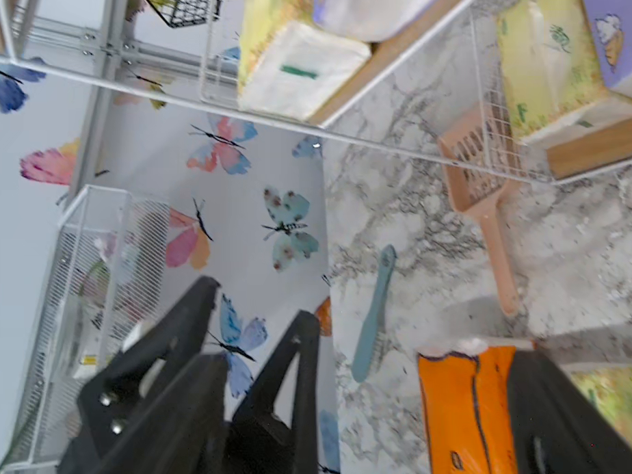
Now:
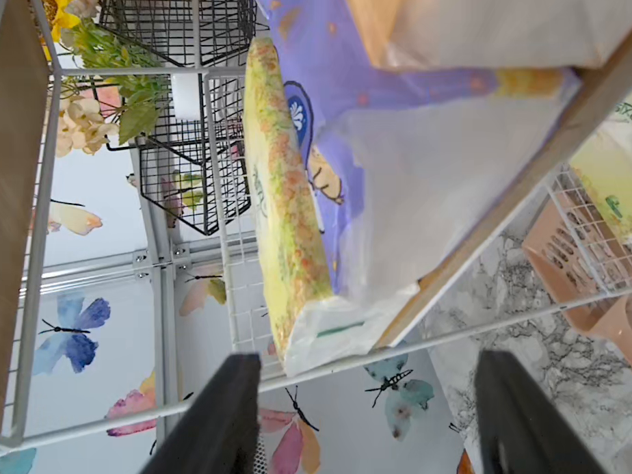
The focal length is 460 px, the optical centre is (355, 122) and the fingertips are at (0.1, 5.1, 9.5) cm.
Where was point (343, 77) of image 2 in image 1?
out of view
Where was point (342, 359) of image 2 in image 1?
[283, 117]
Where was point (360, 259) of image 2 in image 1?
out of view
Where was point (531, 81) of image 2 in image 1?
out of view
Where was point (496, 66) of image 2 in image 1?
out of view
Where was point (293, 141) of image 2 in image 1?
out of view
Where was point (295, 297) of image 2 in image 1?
[281, 19]
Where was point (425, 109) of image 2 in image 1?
out of view
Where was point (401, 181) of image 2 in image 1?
out of view
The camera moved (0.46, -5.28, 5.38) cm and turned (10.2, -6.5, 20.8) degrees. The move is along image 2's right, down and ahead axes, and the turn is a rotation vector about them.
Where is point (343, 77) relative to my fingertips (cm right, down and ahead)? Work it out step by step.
In image 1: out of view, so can't triangulate
Depth ≈ 7.9 cm
Right of the camera = (x − centre x) × depth ÷ focal length = (343 − 355) × 7.9 ÷ 460 = -0.2 cm
Down from the camera = (y − centre y) × depth ÷ focal length = (77 − 122) × 7.9 ÷ 460 = -0.8 cm
From the fingertips = (right, down, depth) − fingertips = (-0.2, -0.8, 7.9) − (0.1, 5.1, 9.5) = (-0.3, -5.9, -1.6) cm
Would the fingertips close on that exact spot? no
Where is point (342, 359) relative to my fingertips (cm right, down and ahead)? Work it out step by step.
In image 1: (283, 117)
Lens distortion: small, but non-square pixels can throw off triangulation
Depth ≈ 22.1 cm
Right of the camera ≈ -0.6 cm
Down from the camera ≈ 10.6 cm
From the fingertips = (right, down, depth) − fingertips = (-0.6, 10.6, 22.1) − (0.1, 5.1, 9.5) = (-0.7, 5.5, 12.6) cm
Would the fingertips close on that exact spot? no
